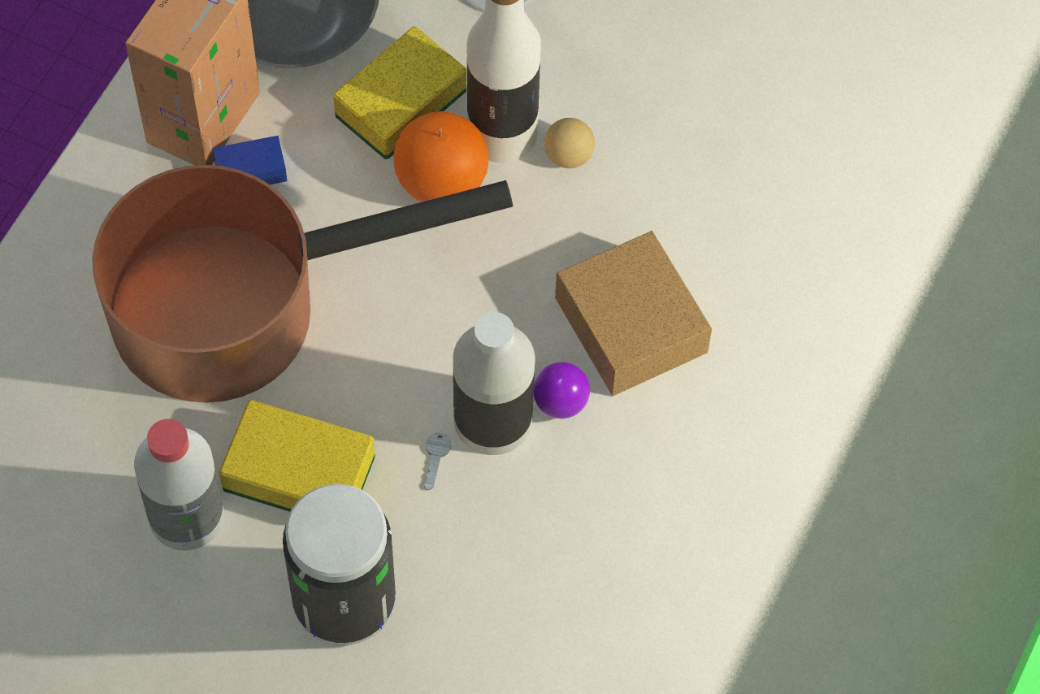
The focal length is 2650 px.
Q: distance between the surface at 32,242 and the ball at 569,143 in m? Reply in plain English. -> ~0.46 m
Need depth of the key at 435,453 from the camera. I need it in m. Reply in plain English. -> Maybe 2.13 m.
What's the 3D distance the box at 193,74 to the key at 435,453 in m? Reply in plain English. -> Around 0.36 m, point to point.
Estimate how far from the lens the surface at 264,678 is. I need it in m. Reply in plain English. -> It's about 2.04 m away.
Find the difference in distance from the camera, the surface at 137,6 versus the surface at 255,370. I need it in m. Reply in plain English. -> Depth difference is 0.96 m.
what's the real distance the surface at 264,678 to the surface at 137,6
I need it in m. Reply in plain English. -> roughly 1.25 m
